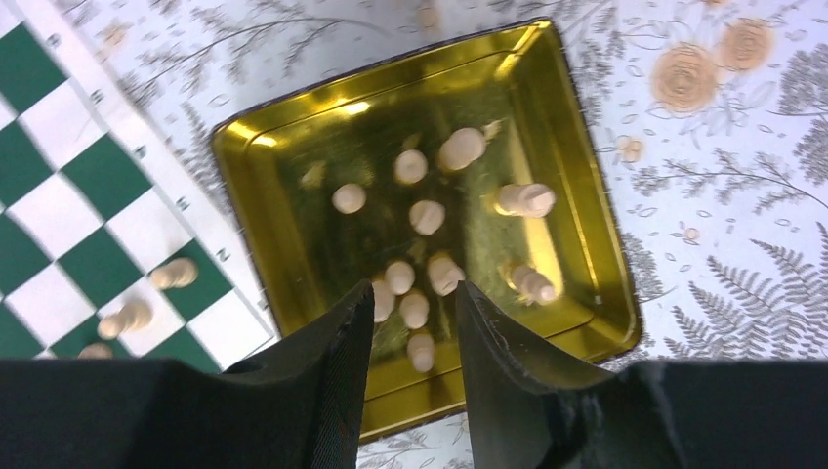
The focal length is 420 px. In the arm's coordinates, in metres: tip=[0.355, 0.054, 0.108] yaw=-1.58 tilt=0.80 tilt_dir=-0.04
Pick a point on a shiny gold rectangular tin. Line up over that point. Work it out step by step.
Shiny gold rectangular tin: at (323, 139)
Spot straight below the gripper: (411, 257)
Gap right in the image ≈ -0.050 m
Gap up in the image ≈ 0.069 m
Image right, in the arm's axes = (cos(yaw), sin(yaw)) = (cos(-1.58), sin(-1.58)) = (-0.009, -1.000)
Image up, in the arm's axes = (-sin(yaw), cos(yaw)) = (1.000, -0.009)
Move = gap right * image right + gap up * image up = -0.050 * (-0.009, -1.000) + 0.069 * (1.000, -0.009) = (0.069, 0.049) m
New position = tip + move = (0.355, 0.054) + (0.069, 0.049) = (0.424, 0.103) m
Length of the move = sqrt(0.069^2 + 0.049^2) = 0.085 m
Lined up already (within 0.02 m)? 0.085 >= 0.02, so no
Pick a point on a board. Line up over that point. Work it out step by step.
Board: at (107, 212)
Spot straight below the gripper: (411, 257)
Gap right in the image ≈ -0.175 m
Gap up in the image ≈ 0.027 m
Image right, in the arm's axes = (cos(yaw), sin(yaw)) = (cos(-1.58), sin(-1.58)) = (-0.009, -1.000)
Image up, in the arm's axes = (-sin(yaw), cos(yaw)) = (1.000, -0.009)
Move = gap right * image right + gap up * image up = -0.175 * (-0.009, -1.000) + 0.027 * (1.000, -0.009) = (0.029, 0.175) m
New position = tip + move = (0.355, 0.054) + (0.029, 0.175) = (0.384, 0.229) m
Length of the move = sqrt(0.029^2 + 0.175^2) = 0.177 m
Lined up already (within 0.02 m)? 0.177 >= 0.02, so no
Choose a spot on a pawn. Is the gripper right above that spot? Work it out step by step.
Pawn: at (174, 276)
Spot straight below the gripper: (411, 257)
Gap right in the image ≈ -0.129 m
Gap up in the image ≈ -0.007 m
Image right, in the arm's axes = (cos(yaw), sin(yaw)) = (cos(-1.58), sin(-1.58)) = (-0.009, -1.000)
Image up, in the arm's axes = (-sin(yaw), cos(yaw)) = (1.000, -0.009)
Move = gap right * image right + gap up * image up = -0.129 * (-0.009, -1.000) + (-0.007) * (1.000, -0.009) = (-0.006, 0.129) m
New position = tip + move = (0.355, 0.054) + (-0.006, 0.129) = (0.349, 0.183) m
Length of the move = sqrt((-0.006)^2 + 0.129^2) = 0.129 m
Lined up (within 0.02 m)? 0.129 >= 0.02, so no
